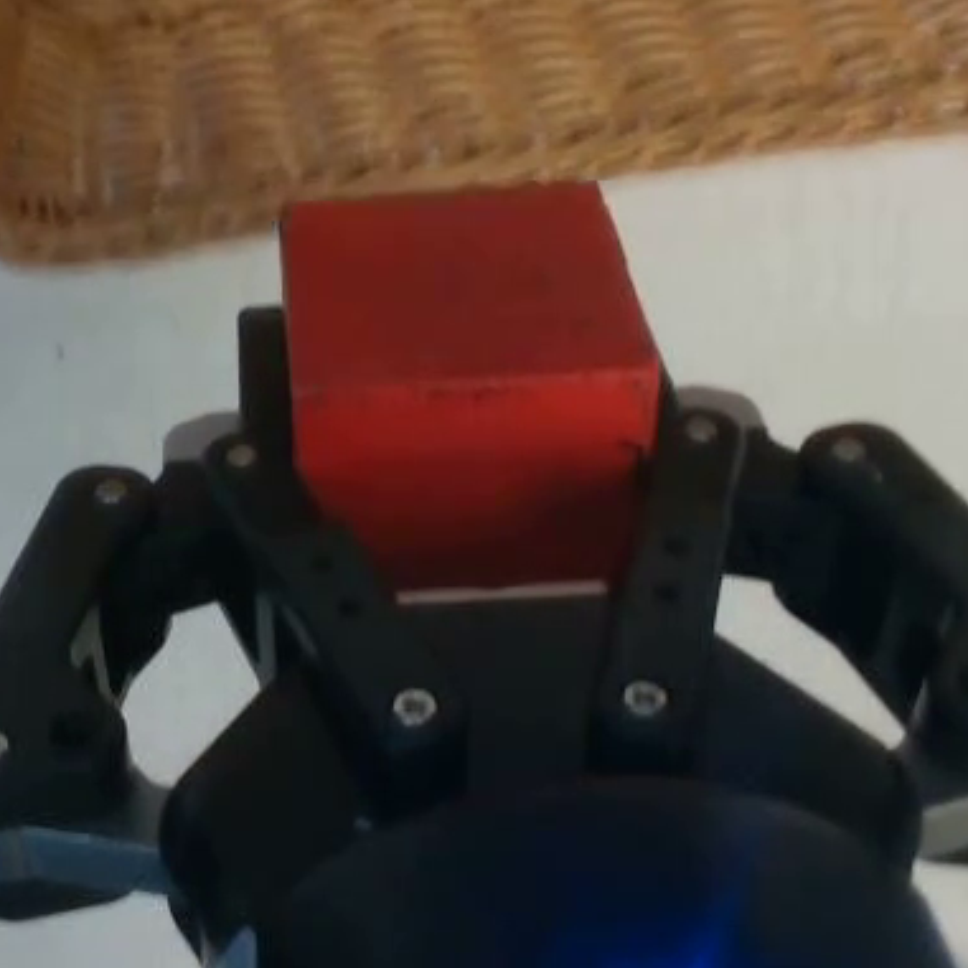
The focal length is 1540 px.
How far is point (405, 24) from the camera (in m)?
0.370
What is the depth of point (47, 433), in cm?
48.5
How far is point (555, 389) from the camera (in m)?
0.171
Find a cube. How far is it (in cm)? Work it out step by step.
Pixel: (461, 382)
Opposite edges: (293, 402), (663, 383)
Span in pixels = √((663 − 293)² + (402 − 383)²) = 370 px
Actual span ≈ 4.1 cm
Distance from the camera = focal length × actual span / span in pixels = 1540 × 4.1 / 370 = 17.1 cm
